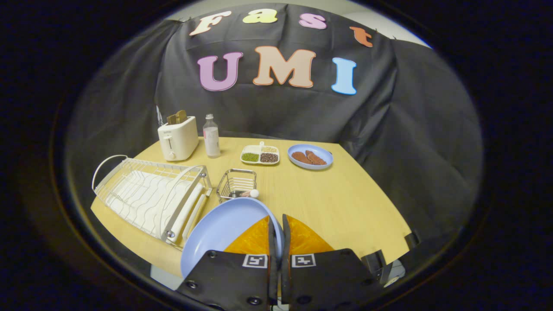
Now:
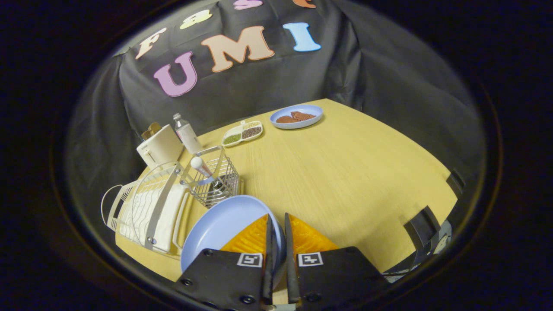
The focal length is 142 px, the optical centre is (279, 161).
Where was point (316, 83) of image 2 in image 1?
[336, 127]
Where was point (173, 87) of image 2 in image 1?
[211, 80]
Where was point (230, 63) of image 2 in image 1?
[271, 80]
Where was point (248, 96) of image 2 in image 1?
[273, 119]
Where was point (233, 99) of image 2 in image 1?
[259, 115]
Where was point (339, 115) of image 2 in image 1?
[344, 168]
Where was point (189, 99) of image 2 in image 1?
[219, 98]
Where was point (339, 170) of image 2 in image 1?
[329, 214]
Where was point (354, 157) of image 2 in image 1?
[343, 206]
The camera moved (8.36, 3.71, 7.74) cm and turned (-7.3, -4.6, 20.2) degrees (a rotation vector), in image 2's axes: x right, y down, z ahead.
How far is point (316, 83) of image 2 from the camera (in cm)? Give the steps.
Same point in image 1: (336, 127)
Lens distortion: too large to triangulate
Depth ≈ 65.2 cm
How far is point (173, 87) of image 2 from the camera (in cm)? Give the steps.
Same point in image 1: (211, 80)
Lens distortion: too large to triangulate
Depth ≈ 55.2 cm
